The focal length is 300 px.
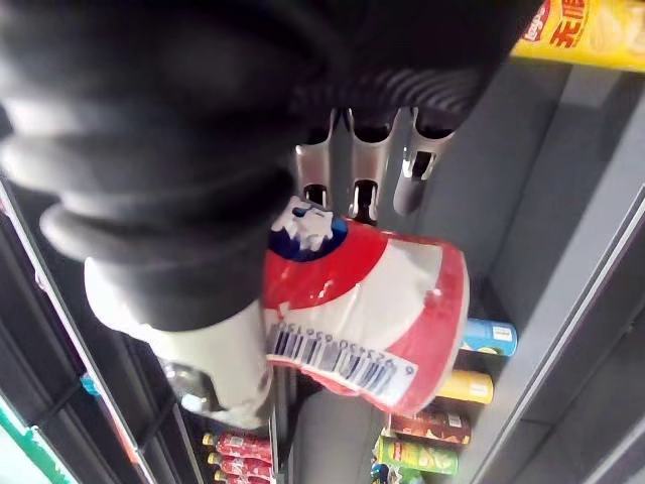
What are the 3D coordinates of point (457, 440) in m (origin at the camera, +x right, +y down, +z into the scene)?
(0.326, 0.427, 0.692)

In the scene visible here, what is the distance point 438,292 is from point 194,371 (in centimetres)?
6.9

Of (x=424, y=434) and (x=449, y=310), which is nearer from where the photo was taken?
(x=449, y=310)

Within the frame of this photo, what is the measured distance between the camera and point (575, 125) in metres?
0.450

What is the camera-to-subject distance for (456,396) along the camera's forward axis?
61.4cm

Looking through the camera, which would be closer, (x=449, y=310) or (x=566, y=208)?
(x=449, y=310)

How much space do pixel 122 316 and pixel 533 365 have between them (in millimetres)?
583

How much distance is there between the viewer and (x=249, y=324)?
0.238 feet

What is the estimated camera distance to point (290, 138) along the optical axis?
0.059m

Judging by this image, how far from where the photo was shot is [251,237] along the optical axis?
60 mm

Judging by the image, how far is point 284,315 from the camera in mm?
91

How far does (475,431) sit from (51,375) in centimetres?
105.6

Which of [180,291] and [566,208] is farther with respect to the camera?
[566,208]

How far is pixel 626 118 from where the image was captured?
354 millimetres

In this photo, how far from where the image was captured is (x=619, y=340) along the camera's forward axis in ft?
2.090

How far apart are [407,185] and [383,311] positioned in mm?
90

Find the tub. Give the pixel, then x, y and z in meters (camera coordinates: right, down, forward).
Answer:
[375, 314], at (0.018, 0.018, 0.088)

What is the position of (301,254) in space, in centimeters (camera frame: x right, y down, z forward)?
(-0.4, 0.0, 9.3)
